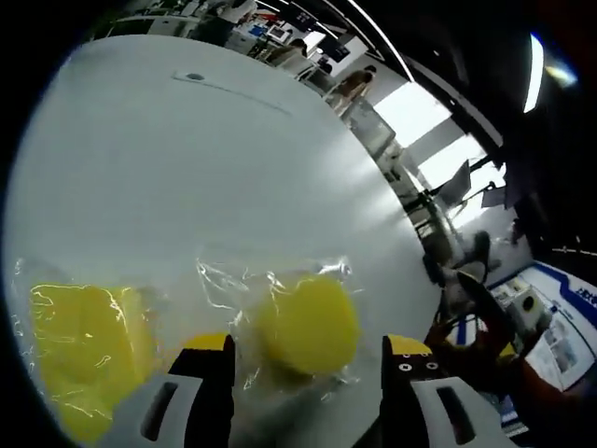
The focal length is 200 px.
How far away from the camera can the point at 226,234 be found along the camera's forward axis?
149 millimetres

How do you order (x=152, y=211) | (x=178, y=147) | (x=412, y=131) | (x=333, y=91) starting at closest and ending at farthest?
(x=152, y=211) → (x=178, y=147) → (x=333, y=91) → (x=412, y=131)

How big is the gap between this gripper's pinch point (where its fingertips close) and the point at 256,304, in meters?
0.040

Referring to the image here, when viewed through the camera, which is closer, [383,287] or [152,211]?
[152,211]

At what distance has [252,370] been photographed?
4.40 inches

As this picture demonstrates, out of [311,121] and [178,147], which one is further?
[311,121]

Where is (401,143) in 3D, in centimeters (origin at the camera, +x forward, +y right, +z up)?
(361.6, 205.0, 217.6)

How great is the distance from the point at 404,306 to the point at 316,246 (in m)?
0.211

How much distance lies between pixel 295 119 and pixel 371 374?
1.527 ft

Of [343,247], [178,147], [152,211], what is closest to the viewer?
[152,211]

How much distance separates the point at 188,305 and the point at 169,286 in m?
0.018

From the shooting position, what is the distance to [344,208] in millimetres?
309

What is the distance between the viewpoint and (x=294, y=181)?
24.8cm

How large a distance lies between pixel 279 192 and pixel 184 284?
145 millimetres

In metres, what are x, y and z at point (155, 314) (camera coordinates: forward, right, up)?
(0.087, -0.093, -0.044)

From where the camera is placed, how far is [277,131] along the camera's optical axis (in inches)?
11.21

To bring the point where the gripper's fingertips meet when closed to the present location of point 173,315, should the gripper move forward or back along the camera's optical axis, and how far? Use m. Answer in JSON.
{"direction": "back", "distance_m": 0.029}

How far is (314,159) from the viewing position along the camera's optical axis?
12.70 inches

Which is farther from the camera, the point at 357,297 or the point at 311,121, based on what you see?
the point at 311,121

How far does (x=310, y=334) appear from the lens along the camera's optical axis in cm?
11.8

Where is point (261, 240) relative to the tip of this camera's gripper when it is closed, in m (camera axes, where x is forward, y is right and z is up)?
(0.047, -0.039, 0.052)

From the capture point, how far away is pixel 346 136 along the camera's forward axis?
58.8 centimetres

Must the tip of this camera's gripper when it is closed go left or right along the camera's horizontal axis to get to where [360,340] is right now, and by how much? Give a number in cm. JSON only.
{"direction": "right", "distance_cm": 6.0}

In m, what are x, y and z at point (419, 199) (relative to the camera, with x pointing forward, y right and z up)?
(0.744, 0.478, 0.184)

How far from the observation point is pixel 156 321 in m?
0.085

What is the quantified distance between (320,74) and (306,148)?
2.616 metres

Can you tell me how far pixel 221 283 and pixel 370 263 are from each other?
22.1 centimetres
